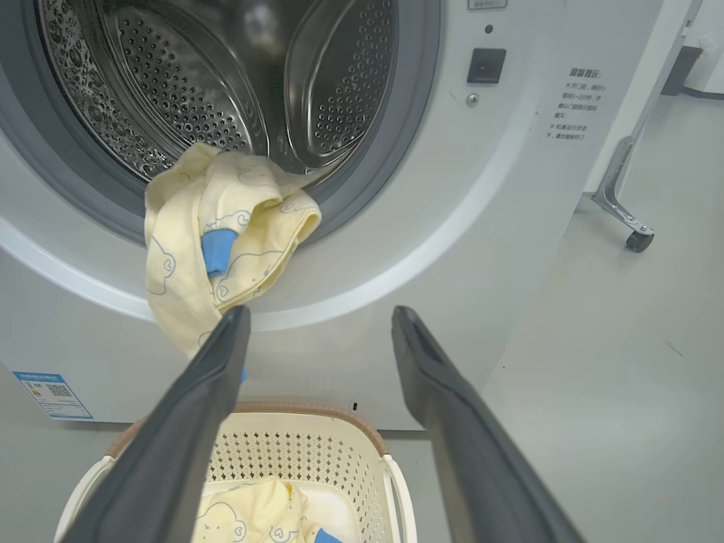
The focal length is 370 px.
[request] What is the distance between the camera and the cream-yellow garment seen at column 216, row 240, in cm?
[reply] Around 28.2 cm.
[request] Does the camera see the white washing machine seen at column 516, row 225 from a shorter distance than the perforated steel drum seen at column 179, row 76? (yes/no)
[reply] Yes.
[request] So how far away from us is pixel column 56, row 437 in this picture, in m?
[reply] Around 0.474 m.
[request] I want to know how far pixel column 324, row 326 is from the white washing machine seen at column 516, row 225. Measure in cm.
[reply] Around 19.6 cm.
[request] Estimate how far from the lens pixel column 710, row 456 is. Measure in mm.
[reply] Around 563 mm.
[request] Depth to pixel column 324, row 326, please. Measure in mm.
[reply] Around 373 mm.
